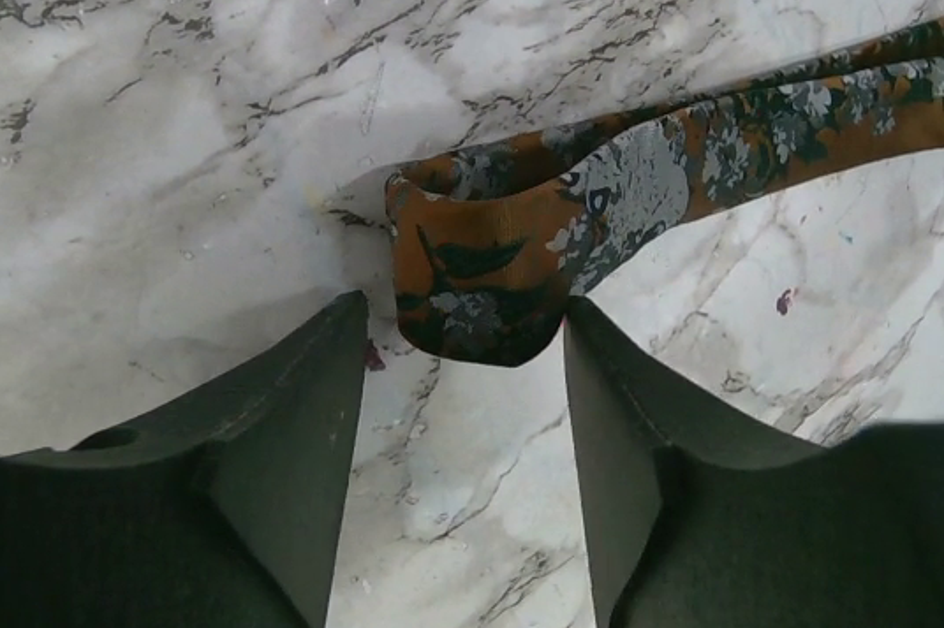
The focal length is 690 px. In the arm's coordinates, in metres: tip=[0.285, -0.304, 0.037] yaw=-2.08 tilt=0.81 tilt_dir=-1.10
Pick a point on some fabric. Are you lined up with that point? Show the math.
Fabric: pixel (515, 224)
Spot straight below the gripper: (464, 310)
Gap right in the picture ≈ 0.004 m
Gap up in the picture ≈ 0.022 m
Picture right, in the arm's axes = (cos(yaw), sin(yaw)) = (cos(-2.08), sin(-2.08)) = (-0.487, -0.873)
Picture up, in the arm's axes = (-sin(yaw), cos(yaw)) = (0.873, -0.487)
Move = gap right * picture right + gap up * picture up = 0.004 * (-0.487, -0.873) + 0.022 * (0.873, -0.487) = (0.017, -0.014) m
New position = tip + move = (0.285, -0.304) + (0.017, -0.014) = (0.302, -0.318) m
Distance to move = sqrt(0.017^2 + (-0.014)^2) = 0.022 m
Lined up (within 0.02 m)? 0.022 >= 0.02, so no
